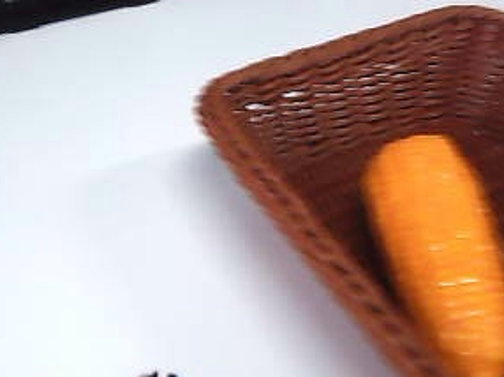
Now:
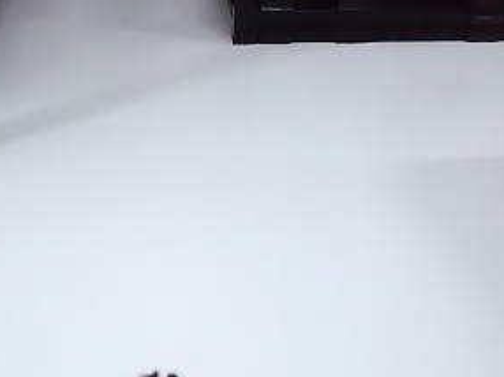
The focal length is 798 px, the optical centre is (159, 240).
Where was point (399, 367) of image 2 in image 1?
out of view
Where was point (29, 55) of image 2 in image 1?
out of view
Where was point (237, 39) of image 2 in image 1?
out of view
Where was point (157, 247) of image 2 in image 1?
out of view
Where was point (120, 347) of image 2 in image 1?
out of view
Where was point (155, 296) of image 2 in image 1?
out of view
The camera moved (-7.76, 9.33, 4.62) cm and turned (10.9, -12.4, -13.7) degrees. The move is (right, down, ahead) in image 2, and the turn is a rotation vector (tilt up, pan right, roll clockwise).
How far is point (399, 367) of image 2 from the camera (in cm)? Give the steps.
Same point in image 1: out of view, so can't triangulate
Estimated depth ≈ 29.1 cm
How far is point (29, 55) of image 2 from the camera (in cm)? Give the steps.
Same point in image 1: out of view, so can't triangulate
Estimated depth ≈ 53.8 cm
